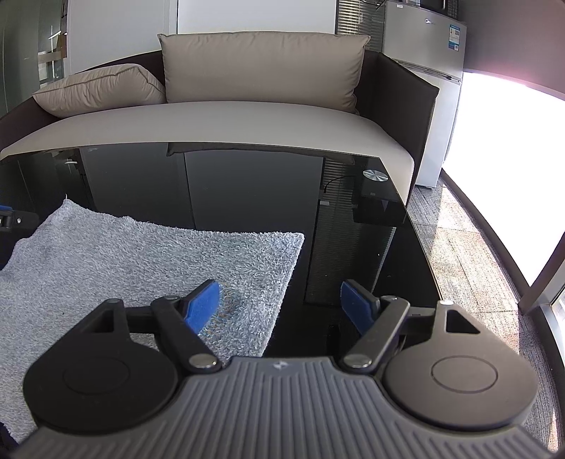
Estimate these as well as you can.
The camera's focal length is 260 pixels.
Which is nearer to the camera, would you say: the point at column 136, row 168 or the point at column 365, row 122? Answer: The point at column 136, row 168.
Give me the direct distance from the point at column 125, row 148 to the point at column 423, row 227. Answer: 118.9cm.
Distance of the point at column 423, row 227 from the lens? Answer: 110.2cm.
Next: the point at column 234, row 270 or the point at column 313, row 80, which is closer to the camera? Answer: The point at column 234, row 270.
